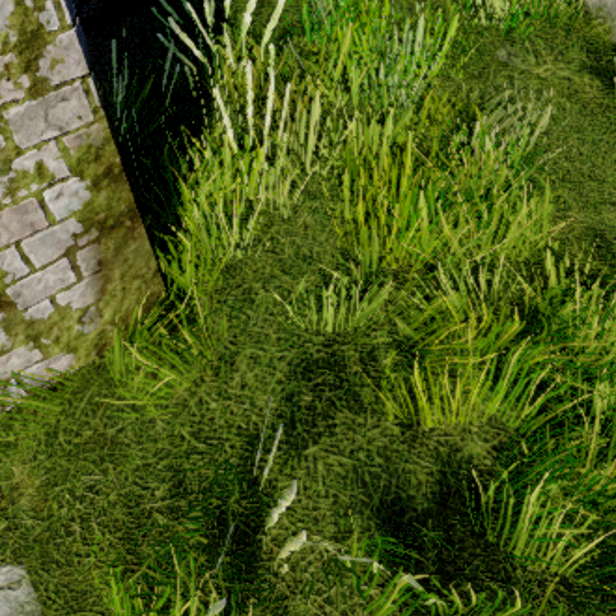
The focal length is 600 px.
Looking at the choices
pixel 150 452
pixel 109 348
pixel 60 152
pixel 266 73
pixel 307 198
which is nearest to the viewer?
pixel 60 152

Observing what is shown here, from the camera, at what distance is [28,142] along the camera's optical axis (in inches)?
80.3

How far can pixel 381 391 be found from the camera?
305cm

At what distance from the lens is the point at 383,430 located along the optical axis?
2.96 m

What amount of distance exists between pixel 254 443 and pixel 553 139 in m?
2.91

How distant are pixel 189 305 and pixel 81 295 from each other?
2.16 ft

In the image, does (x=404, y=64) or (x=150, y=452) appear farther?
(x=404, y=64)

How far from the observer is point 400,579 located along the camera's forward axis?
8.04ft

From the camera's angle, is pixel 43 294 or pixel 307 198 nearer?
pixel 43 294

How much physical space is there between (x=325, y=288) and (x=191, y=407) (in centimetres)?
96

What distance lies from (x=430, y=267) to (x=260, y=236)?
40.4 inches

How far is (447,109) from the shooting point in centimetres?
385

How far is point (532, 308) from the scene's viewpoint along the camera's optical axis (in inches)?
126

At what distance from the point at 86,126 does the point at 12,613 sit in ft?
6.30

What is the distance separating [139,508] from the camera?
2787 mm

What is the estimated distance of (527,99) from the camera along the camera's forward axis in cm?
425

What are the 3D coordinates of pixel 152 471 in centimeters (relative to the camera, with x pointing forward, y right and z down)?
(287, -69, 71)

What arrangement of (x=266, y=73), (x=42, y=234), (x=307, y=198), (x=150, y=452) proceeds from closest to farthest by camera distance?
(x=42, y=234), (x=150, y=452), (x=307, y=198), (x=266, y=73)

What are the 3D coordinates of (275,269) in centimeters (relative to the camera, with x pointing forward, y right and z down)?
(345, -18, -24)

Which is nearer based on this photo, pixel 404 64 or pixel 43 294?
pixel 43 294

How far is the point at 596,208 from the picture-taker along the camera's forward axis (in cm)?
368

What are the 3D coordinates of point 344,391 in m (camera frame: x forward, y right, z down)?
(3.06, 0.19, 0.39)

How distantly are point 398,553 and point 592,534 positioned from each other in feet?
3.40
